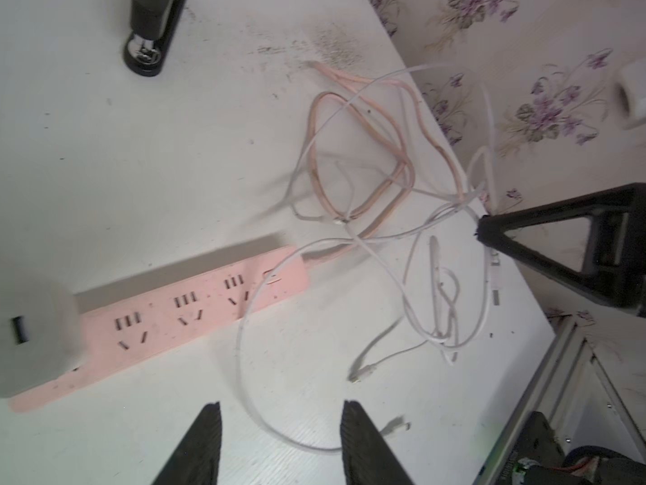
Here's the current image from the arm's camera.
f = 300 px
depth of the blocky white charger at (27, 336) (centimeters)	13.1
farther of pixel (98, 184) and pixel (309, 50)	pixel (309, 50)
camera range to pixel (315, 126) (centimeters)	39.6
